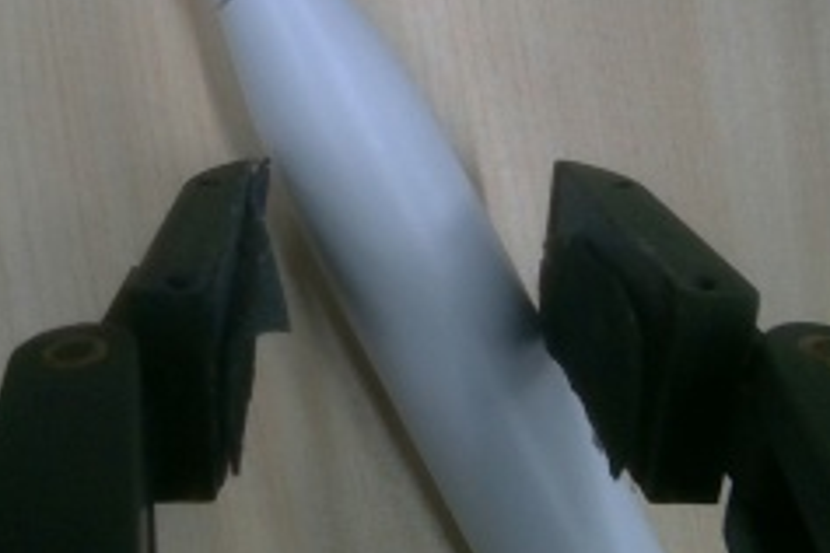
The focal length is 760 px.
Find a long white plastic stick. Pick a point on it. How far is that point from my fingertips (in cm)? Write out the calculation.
Where the fingertips would meet: at (395, 212), depth ≈ 11.2 cm
Long white plastic stick: at (555, 526), depth ≈ 8.9 cm
Forward = object depth - fingertip depth = 8.9 - 11.2 = -2.3 cm
Right of the fingertips ≈ 1.7 cm
Down from the fingertips ≈ 3.6 cm
Distance = √(forward² + right² + down²) = √((-2.3)² + 1.7² + 3.6²) = 4.6 cm
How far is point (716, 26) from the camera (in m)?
0.130
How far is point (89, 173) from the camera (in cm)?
11.8
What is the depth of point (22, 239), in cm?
11.7
